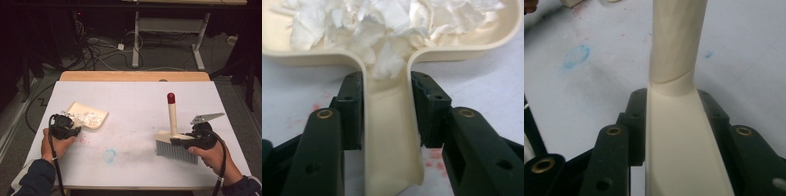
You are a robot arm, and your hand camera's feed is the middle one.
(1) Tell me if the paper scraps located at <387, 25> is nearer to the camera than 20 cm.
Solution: Yep.
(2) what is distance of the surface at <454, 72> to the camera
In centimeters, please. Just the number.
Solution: 12.5
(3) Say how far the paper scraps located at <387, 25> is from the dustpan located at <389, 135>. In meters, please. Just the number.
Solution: 0.061
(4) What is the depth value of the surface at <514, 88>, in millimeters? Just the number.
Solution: 128
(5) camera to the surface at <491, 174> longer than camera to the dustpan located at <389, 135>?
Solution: Nope.
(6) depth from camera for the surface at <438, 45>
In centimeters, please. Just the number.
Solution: 11.1
